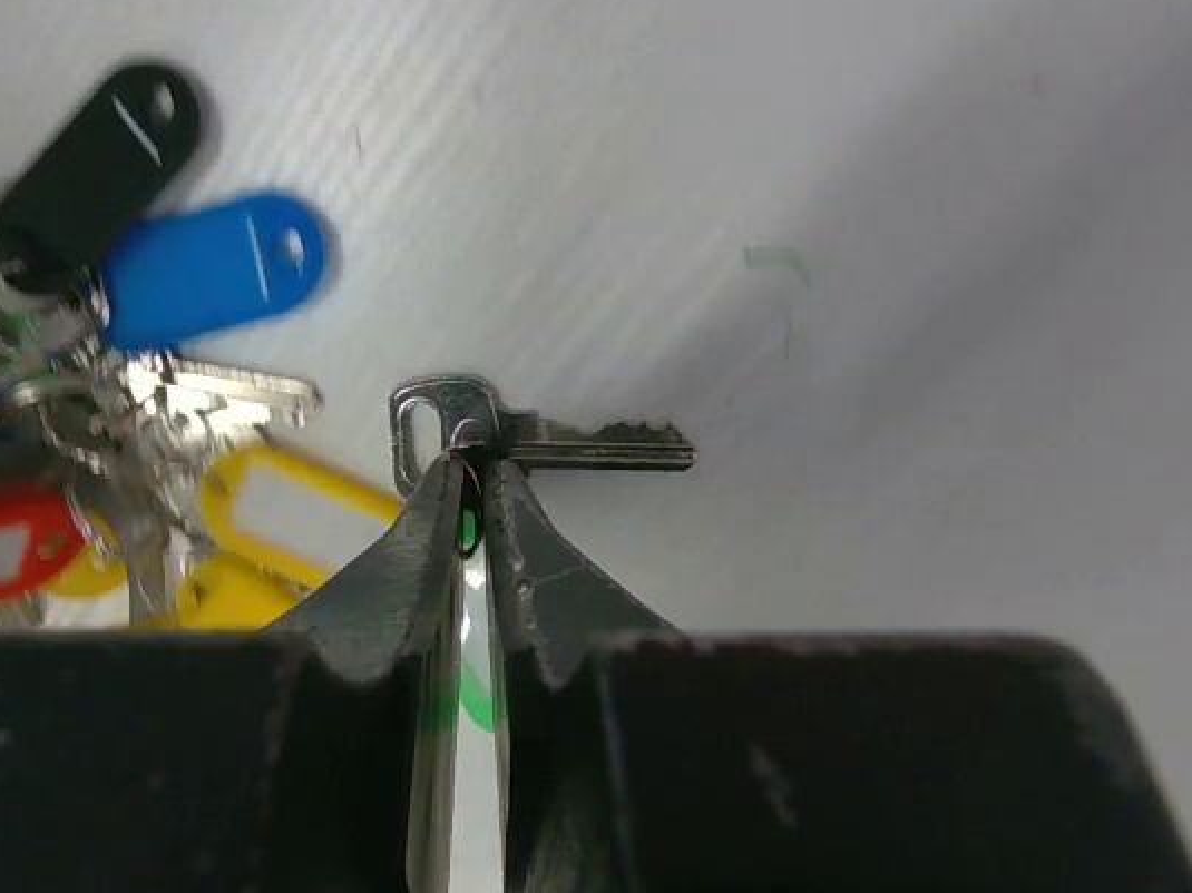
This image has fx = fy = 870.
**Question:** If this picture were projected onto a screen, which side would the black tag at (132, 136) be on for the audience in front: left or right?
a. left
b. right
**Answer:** a.

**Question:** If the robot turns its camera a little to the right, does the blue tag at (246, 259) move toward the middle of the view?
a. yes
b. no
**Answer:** b.

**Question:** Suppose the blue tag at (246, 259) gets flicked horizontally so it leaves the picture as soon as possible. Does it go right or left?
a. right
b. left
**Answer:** b.

